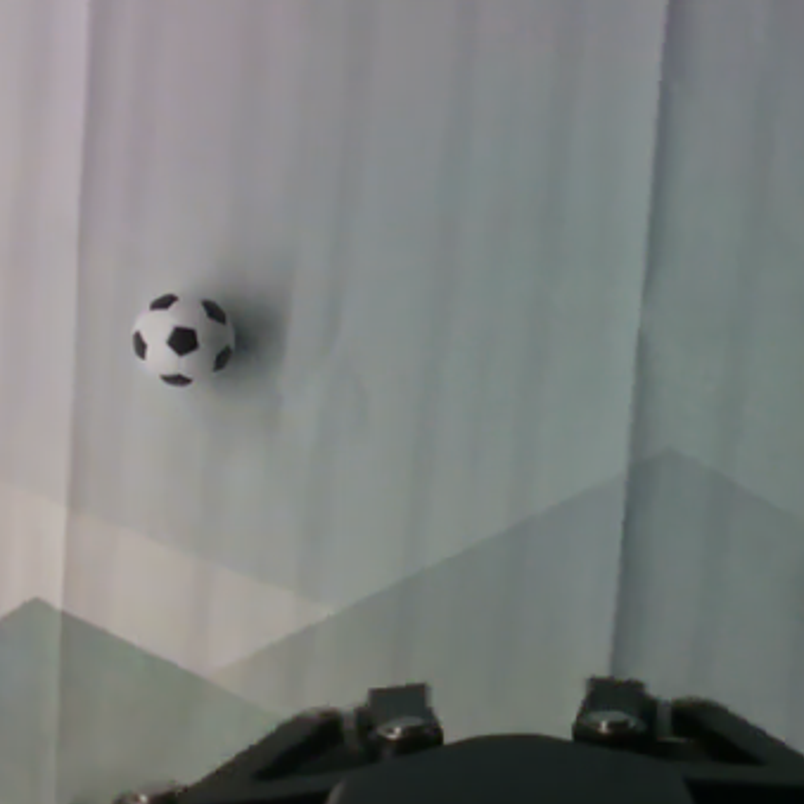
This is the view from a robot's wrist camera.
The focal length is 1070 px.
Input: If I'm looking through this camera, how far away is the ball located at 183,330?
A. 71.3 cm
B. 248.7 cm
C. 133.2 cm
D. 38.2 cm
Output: D
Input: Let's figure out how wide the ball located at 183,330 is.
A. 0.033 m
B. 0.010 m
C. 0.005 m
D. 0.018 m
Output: A
